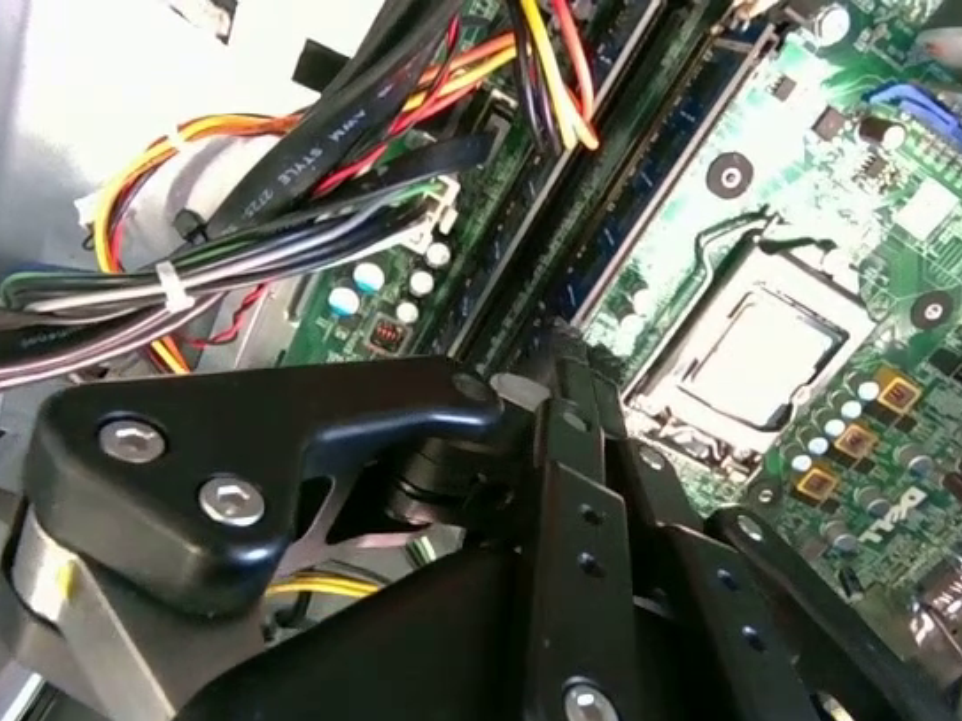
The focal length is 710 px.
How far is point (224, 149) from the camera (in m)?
0.186
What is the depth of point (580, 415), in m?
0.124
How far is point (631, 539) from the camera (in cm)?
10.9
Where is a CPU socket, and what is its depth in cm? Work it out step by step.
Location: (773, 328)
Edge pixels: (696, 431), (818, 272)
Span in pixels = √((818 − 696)² + (431 − 272)²) = 200 px
Actual span ≈ 5.5 cm
Distance from the camera = focal length × actual span / span in pixels = 710 × 5.5 / 200 = 19.5 cm
